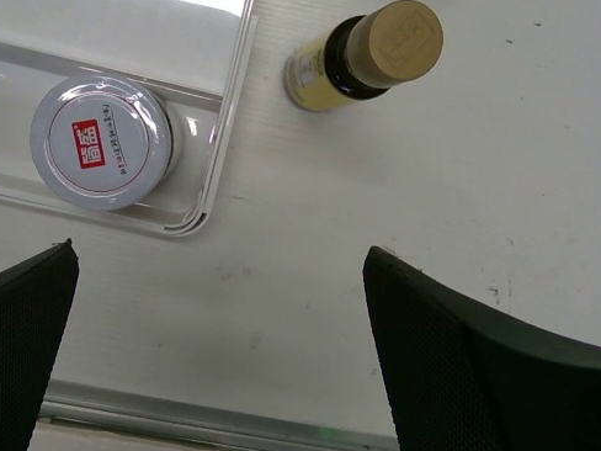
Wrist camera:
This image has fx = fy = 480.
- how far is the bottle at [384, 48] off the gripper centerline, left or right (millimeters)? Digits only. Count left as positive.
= -57
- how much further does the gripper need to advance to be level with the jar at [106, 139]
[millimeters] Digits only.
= 73
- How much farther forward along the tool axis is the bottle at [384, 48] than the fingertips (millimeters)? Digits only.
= 67
